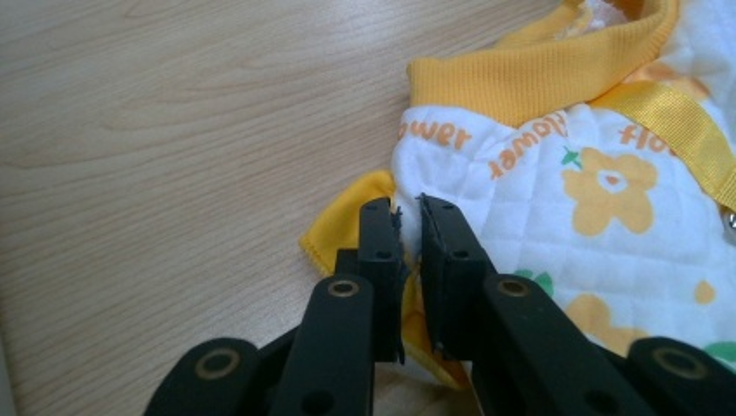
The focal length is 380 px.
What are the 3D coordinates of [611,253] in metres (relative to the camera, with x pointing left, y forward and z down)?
(-0.065, 0.098, 0.012)

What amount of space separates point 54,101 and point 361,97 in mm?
109

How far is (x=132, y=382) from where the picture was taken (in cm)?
9.5

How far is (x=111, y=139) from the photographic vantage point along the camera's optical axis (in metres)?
0.126

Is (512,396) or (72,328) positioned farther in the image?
(72,328)

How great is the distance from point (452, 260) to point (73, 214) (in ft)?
0.376

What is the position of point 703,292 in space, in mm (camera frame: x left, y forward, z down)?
(-89, 98, 22)

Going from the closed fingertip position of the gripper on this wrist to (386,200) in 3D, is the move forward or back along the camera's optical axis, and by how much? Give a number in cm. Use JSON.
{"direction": "back", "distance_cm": 2.2}

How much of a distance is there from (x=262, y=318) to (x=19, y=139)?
10.4 centimetres

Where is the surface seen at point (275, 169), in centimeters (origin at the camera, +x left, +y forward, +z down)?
(3.0, 12.4, -1.3)

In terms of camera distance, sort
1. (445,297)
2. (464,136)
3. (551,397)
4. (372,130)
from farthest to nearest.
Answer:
(372,130) > (464,136) > (445,297) > (551,397)

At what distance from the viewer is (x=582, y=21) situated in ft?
0.439

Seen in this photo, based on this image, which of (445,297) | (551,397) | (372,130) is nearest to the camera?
(551,397)

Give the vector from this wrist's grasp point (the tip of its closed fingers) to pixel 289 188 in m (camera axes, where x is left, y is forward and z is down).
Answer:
(0.036, 0.009, -0.013)

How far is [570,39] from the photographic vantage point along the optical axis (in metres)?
0.120

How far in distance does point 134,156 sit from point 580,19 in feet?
0.533

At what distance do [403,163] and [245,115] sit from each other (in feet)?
0.225

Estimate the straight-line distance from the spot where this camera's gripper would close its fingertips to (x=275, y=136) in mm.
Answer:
55

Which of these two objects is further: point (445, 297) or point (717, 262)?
point (717, 262)

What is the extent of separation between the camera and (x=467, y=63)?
0.392 feet

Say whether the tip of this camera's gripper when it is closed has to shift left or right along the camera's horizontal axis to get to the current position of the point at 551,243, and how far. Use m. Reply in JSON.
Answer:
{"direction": "right", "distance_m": 0.034}

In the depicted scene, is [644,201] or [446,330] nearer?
[446,330]

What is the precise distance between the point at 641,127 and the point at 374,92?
3.46 inches

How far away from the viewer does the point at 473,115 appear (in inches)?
4.03

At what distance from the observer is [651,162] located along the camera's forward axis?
0.110 m

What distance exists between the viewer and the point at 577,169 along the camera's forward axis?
0.092 metres

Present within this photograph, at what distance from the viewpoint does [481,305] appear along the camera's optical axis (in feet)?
0.229
